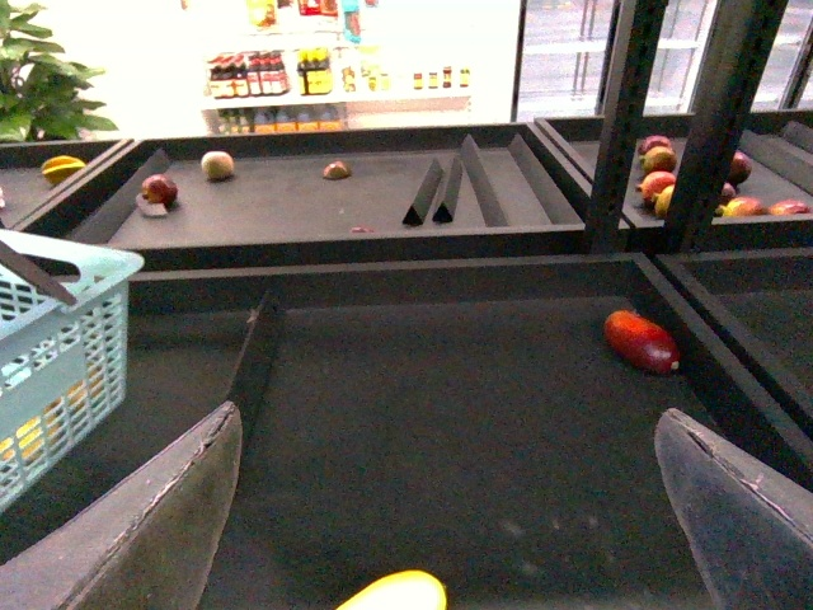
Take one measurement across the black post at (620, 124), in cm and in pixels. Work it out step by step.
True span ≈ 5.5 cm
Edge pixels: (604, 121), (641, 129)
Span in pixels = √((641 − 604)² + (129 − 121)²) = 38 px
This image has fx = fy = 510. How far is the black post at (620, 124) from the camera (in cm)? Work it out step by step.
Distance = focal length × true span / span in pixels = 510 × 5.5 / 38 = 73.8 cm
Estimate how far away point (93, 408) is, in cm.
56.8
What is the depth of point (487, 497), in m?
0.548
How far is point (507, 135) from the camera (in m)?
1.555
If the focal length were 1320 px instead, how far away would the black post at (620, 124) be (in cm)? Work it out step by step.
Distance = focal length × true span / span in pixels = 1320 × 5.5 / 38 = 191.1 cm
